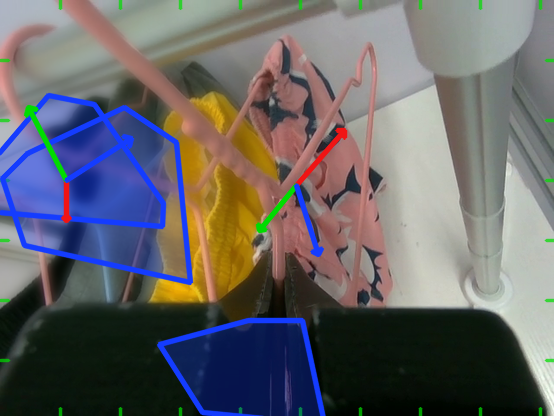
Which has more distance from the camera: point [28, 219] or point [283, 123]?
point [28, 219]
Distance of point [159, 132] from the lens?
37.4 centimeters
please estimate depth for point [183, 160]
30.9 centimeters
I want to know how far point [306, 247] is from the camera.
28.5 centimeters
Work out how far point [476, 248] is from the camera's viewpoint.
23.4 centimeters
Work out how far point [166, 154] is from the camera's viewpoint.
29.2 centimeters
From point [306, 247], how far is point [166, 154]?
15.0 centimeters
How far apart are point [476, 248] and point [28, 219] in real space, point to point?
48.9 centimeters
